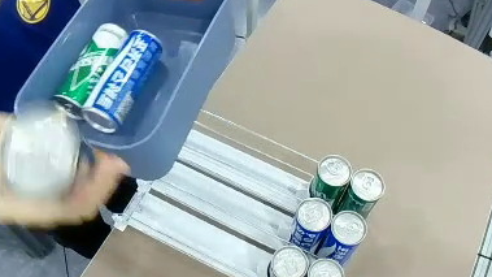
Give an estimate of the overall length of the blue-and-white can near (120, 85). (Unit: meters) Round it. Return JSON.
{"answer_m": 0.14}

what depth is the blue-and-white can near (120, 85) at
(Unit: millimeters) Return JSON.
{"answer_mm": 557}

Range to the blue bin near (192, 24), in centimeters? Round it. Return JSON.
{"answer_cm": 65}

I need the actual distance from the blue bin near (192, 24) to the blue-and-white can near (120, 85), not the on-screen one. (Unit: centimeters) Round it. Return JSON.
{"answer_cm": 17}

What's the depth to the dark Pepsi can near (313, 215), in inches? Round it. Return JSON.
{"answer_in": 25}

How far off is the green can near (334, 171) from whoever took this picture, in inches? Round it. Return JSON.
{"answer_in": 26}

